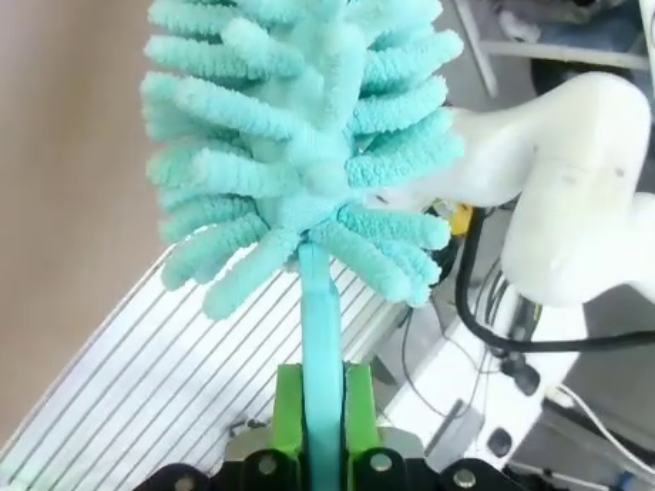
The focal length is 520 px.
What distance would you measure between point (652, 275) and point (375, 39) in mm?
547

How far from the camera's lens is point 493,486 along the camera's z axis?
0.309 feet

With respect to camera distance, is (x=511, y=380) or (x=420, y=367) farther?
(x=511, y=380)

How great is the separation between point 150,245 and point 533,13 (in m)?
2.089

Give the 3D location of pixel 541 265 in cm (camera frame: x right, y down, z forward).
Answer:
(20.9, 1.8, 47.6)

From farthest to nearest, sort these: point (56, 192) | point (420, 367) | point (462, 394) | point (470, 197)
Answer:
point (462, 394)
point (420, 367)
point (470, 197)
point (56, 192)

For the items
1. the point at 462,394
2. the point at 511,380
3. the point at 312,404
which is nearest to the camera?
the point at 312,404

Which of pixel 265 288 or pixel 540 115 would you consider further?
pixel 265 288

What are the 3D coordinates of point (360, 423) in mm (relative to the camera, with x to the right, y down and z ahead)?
(8, 42, 117)

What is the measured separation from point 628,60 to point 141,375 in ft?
5.442

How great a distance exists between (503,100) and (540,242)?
1.724m

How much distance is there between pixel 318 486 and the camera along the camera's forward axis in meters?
0.118

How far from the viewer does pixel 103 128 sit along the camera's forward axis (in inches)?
15.51

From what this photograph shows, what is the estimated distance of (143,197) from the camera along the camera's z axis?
1.423 ft

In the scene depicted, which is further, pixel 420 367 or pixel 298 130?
pixel 420 367

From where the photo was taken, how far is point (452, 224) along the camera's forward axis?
2.717ft

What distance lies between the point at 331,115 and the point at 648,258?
0.530 meters

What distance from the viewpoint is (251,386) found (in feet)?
2.481

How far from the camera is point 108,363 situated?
60.3 centimetres

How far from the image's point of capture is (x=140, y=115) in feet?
1.343

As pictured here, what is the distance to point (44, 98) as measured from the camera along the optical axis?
355mm

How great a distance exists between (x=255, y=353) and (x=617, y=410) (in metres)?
2.285

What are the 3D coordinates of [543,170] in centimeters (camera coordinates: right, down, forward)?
(21.6, -7.7, 48.6)
